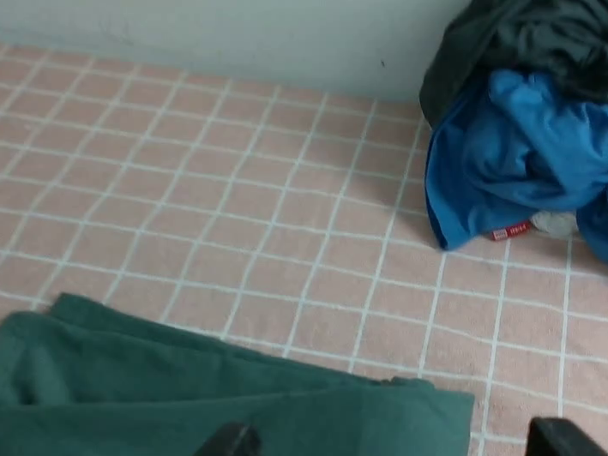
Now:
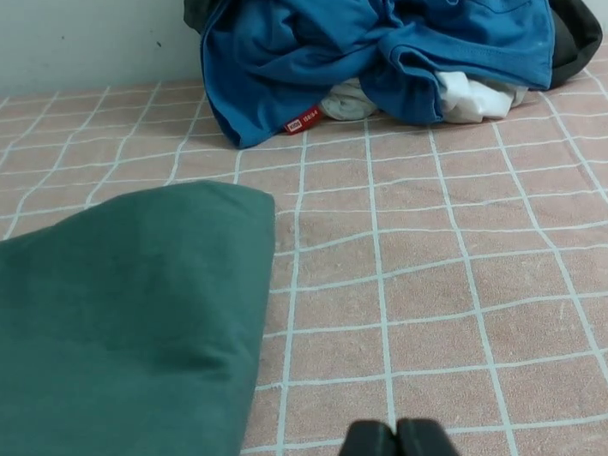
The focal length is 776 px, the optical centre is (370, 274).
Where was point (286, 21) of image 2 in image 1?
[522, 157]
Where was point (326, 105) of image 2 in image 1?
[535, 218]
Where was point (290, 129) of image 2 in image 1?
[495, 236]
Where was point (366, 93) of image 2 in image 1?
[579, 224]
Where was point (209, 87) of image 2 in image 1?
[428, 178]
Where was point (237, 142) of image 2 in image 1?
[443, 244]
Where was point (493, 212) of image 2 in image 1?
out of view
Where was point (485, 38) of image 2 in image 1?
out of view
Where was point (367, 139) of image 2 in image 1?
[568, 275]
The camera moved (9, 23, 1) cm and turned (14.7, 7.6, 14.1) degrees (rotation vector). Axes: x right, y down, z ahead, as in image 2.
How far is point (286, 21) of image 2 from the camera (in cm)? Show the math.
Same point in image 1: (522, 157)
Lens distortion: small
With the camera's turn undone = (522, 157) rotated by (-14.7, -7.6, -14.1) degrees = (409, 336)
Shift in y = 336 - 21 = 315 px
Pixels from centre = 336 - 274 = 62 px
Depth = (focal length · move down - pixels from centre · move ahead) / shift = (776 · 23 - 62 · 1) / 315 = (17848 - 62) / 315 = 17786 / 315 = 56.5 cm
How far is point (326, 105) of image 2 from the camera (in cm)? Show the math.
Same point in image 1: (535, 218)
Lens distortion: small
With the camera's turn undone = (535, 218) rotated by (-14.7, -7.6, -14.1) degrees = (437, 390)
Shift in y = 390 - 105 = 285 px
Pixels from centre = 390 - 274 = 116 px
Depth = (focal length · move down - pixels from centre · move ahead) / shift = (776 · 23 - 116 · 1) / 285 = (17848 - 116) / 285 = 17732 / 285 = 62.2 cm
